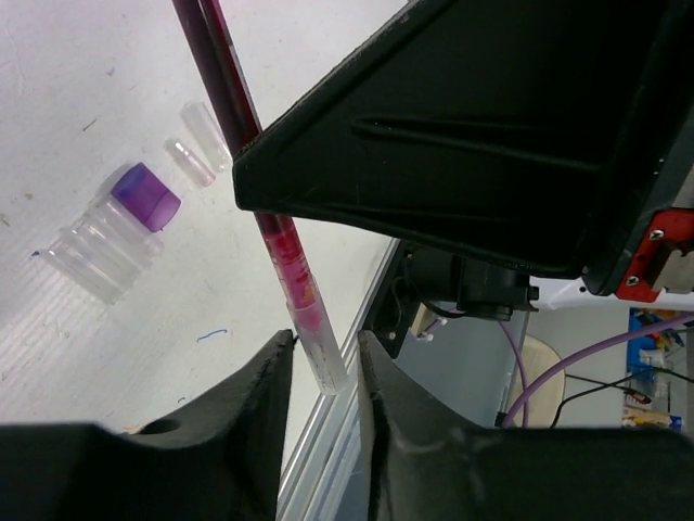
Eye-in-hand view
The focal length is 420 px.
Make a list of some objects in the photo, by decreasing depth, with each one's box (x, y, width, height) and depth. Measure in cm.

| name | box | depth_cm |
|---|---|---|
| beige round stool | [509, 335, 56, 93] | 147.6 |
| clear plastic tube | [180, 102, 51, 71] | 27.2 |
| clear plastic tube | [165, 139, 51, 49] | 26.5 |
| purple plastic cap | [111, 163, 70, 69] | 23.0 |
| clear plastic tube | [287, 295, 60, 100] | 13.6 |

